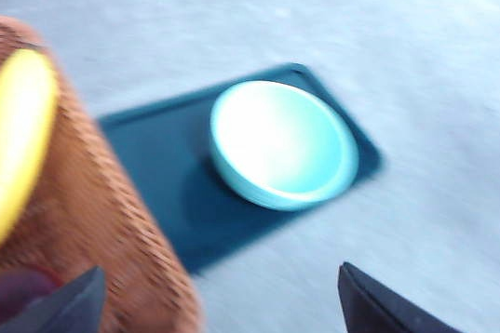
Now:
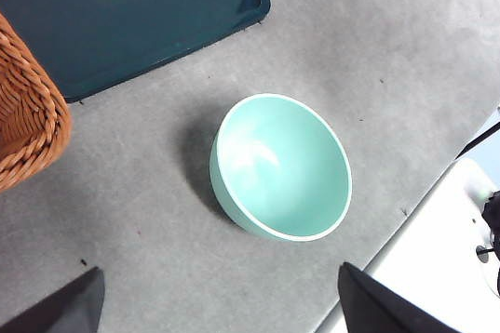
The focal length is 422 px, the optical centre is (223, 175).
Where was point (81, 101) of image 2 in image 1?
[202, 274]
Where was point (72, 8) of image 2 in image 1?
[197, 180]
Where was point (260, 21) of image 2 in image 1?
[373, 178]
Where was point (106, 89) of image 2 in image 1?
[226, 261]
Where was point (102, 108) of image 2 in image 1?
[222, 281]
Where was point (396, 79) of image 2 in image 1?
out of view
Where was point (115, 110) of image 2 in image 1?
[235, 283]
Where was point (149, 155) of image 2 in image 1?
out of view
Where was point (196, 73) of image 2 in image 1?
[313, 238]
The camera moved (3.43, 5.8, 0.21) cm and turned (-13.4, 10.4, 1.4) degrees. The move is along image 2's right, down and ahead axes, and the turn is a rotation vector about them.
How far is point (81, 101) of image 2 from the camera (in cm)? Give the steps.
Match in image 1: (202, 274)
Lens distortion: small
Corrected for the turn = (202, 274) rotated by (13.4, -10.4, -1.4) degrees = (126, 176)
Parallax in y = 176 - 101 = 75 px
Pixels from centre = 176 - 175 = 1 px
Depth = (focal length * move down - pixels from centre * move ahead) / parallax = (422 * 5.8 - 1 * 0.21) / 75 = (2447.6 - 0.21) / 75 = 2447.39 / 75 = 32.6 cm
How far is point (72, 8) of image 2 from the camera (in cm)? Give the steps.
Match in image 1: (197, 180)
Lens distortion: small
Corrected for the turn = (197, 180) rotated by (13.4, -10.4, -1.4) degrees = (115, 80)
Parallax in y = 80 - 8 = 72 px
Pixels from centre = 80 - 175 = -95 px
Depth = (focal length * move down - pixels from centre * move ahead) / parallax = (422 * 5.8 - (-95) * 0.21) / 72 = (2447.6 - (-19.95)) / 72 = 2467.55 / 72 = 34.3 cm
